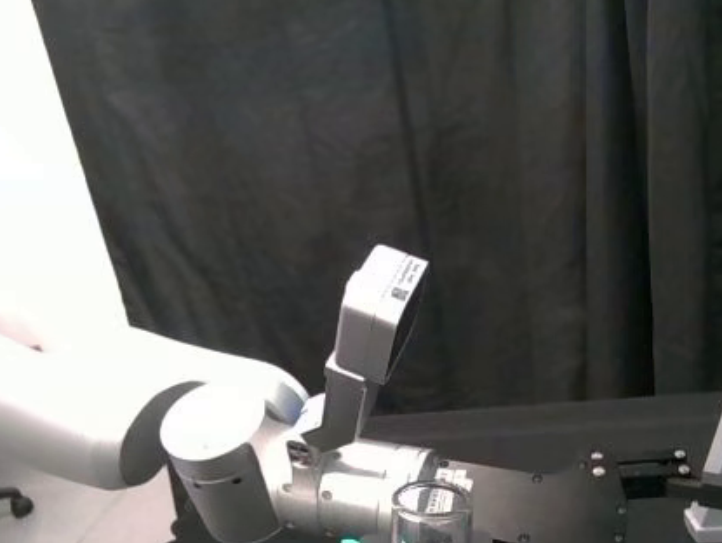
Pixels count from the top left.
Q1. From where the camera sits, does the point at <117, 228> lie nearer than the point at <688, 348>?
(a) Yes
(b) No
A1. (b) No

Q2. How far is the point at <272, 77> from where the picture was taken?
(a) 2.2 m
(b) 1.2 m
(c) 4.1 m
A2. (b) 1.2 m

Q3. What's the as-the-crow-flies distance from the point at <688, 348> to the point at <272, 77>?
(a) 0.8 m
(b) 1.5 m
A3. (a) 0.8 m

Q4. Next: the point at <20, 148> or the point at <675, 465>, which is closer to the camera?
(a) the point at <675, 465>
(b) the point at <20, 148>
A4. (a) the point at <675, 465>

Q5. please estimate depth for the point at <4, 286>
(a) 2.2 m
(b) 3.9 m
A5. (a) 2.2 m

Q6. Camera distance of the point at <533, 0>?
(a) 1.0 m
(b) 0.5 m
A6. (a) 1.0 m

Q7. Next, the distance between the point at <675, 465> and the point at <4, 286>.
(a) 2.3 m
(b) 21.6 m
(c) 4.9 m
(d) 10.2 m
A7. (a) 2.3 m

